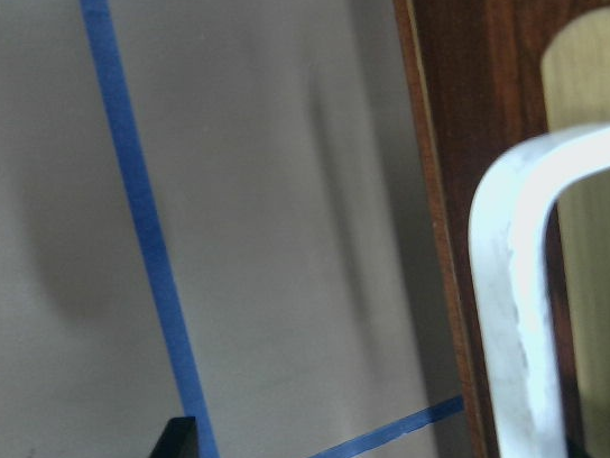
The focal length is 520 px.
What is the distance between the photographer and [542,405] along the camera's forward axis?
119 mm

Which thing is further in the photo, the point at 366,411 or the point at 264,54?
the point at 366,411

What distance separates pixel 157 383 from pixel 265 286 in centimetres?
6.3

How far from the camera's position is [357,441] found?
0.876 feet

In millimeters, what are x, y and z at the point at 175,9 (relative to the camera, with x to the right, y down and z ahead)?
(-52, -89, 213)

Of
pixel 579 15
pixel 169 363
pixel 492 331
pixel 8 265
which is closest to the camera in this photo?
pixel 492 331

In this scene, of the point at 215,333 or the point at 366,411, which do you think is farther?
the point at 366,411

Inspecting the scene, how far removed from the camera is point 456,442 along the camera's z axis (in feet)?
0.959

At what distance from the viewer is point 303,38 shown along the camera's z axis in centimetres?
23.4

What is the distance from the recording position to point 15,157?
0.198m

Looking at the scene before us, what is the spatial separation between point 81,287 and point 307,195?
10.5 centimetres

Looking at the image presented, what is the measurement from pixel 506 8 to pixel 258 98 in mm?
105

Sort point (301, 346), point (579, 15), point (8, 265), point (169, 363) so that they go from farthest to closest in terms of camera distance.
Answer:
1. point (301, 346)
2. point (169, 363)
3. point (8, 265)
4. point (579, 15)

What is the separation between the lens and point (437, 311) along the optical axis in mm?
277

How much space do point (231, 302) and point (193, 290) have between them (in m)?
0.018

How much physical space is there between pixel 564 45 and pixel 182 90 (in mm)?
144

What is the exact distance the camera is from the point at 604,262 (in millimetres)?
136

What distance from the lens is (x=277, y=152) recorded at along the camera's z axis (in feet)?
0.772

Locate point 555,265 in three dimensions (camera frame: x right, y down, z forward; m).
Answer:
(0.072, 0.011, 0.149)

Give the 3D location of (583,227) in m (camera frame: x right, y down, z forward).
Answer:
(0.075, 0.000, 0.140)

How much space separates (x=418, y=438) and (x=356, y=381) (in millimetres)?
56

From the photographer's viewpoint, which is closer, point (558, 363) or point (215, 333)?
point (558, 363)

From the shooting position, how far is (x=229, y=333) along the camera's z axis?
0.236 meters
